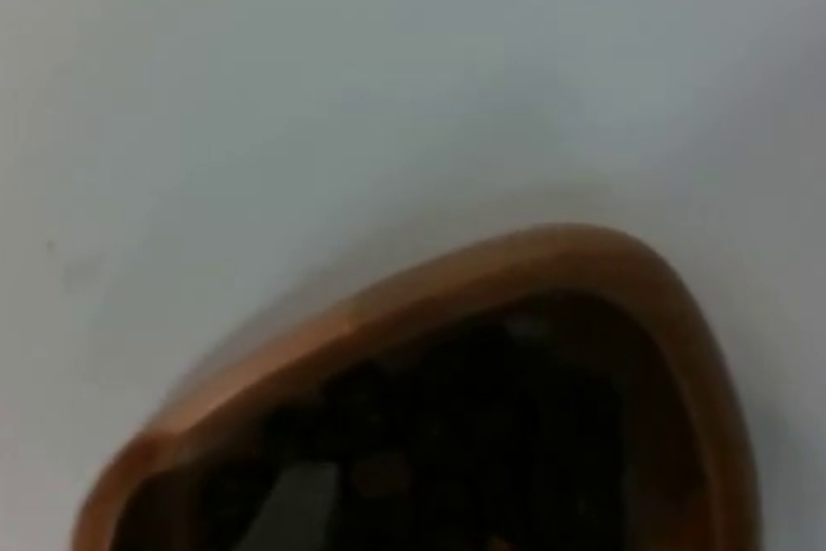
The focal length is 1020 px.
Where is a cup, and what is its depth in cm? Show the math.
Location: (503, 263)
Edges: (147, 426), (744, 426)
Size in the image = 744 - 147 = 597 px
True size: about 9.4 cm
Distance = focal length * true size / size in the image = 1020 * 9.4 / 597 = 16.1 cm
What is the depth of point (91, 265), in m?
0.169
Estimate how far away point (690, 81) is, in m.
0.170
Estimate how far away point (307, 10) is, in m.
0.172
